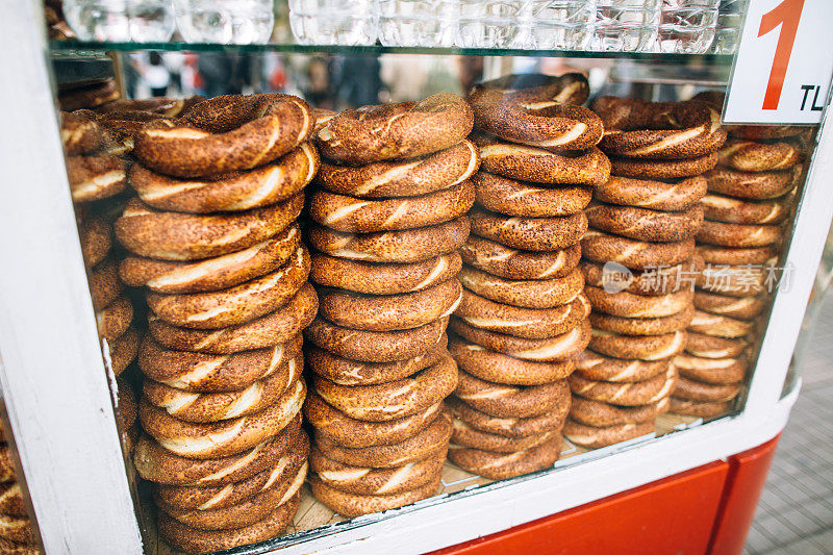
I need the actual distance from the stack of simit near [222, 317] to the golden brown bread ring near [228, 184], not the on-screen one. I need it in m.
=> ~0.118 m
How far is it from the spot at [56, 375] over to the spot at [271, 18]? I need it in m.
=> Close to 0.352 m.
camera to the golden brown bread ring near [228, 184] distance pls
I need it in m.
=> Looks like 0.536 m.
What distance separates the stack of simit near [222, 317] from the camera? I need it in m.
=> The depth is 0.565 m.
